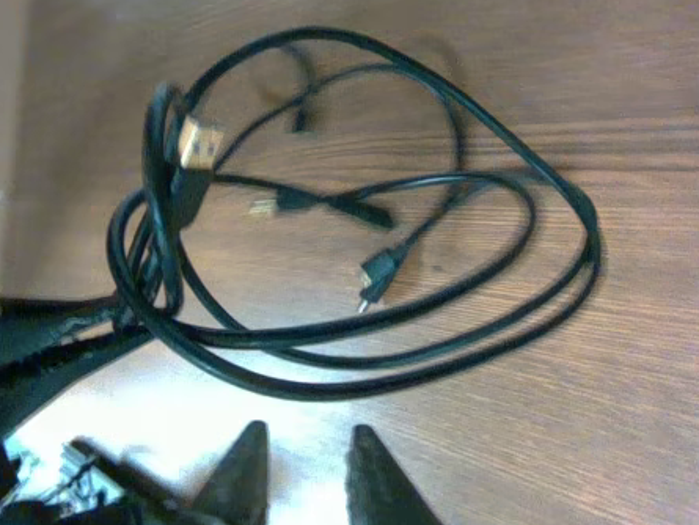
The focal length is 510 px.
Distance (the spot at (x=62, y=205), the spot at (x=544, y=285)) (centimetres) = 69.7
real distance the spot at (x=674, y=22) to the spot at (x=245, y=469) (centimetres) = 31.2
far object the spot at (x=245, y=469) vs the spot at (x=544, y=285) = spot at (x=544, y=285)
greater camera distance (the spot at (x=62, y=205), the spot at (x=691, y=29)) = spot at (x=62, y=205)
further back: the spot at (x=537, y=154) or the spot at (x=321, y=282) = spot at (x=321, y=282)
